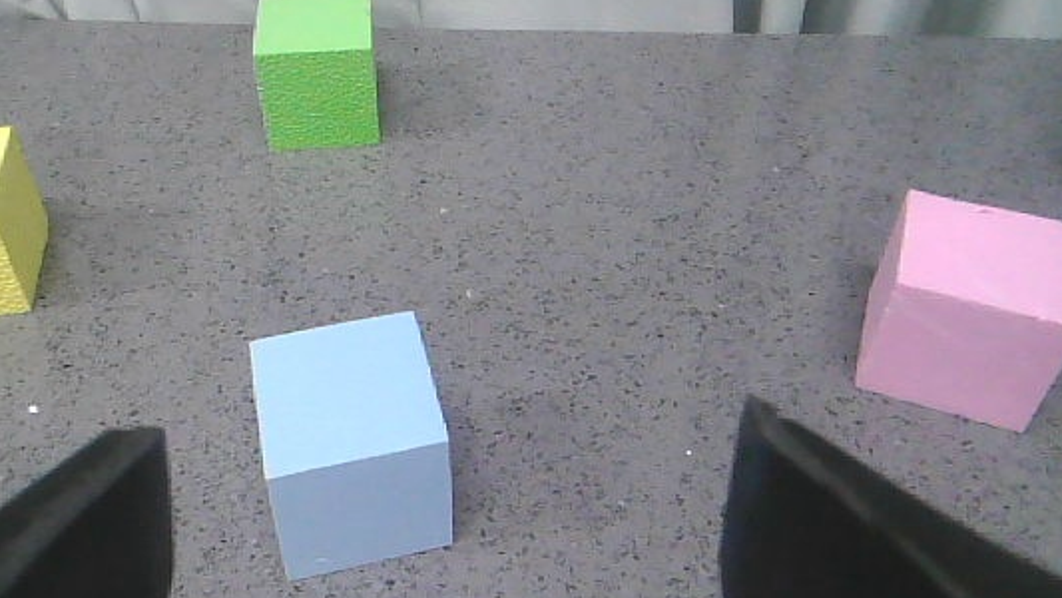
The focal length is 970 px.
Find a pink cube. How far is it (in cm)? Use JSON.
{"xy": [971, 327], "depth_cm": 35.9}
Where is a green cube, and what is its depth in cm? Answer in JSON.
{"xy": [311, 48], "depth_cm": 49.4}
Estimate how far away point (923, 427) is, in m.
0.386
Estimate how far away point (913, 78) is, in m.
0.569
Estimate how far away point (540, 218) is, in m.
0.487
